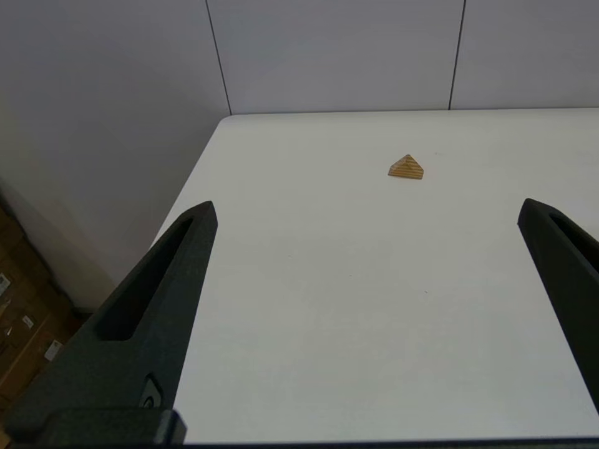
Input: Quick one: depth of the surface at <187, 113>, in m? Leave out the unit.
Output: 0.779
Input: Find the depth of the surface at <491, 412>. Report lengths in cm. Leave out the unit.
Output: 29.8
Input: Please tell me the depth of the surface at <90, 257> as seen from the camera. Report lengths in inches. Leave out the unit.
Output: 43.9
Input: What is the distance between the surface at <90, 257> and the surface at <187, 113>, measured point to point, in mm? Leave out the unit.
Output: 558
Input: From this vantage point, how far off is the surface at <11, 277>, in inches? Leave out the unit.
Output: 42.3
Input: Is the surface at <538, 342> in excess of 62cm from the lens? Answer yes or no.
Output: no
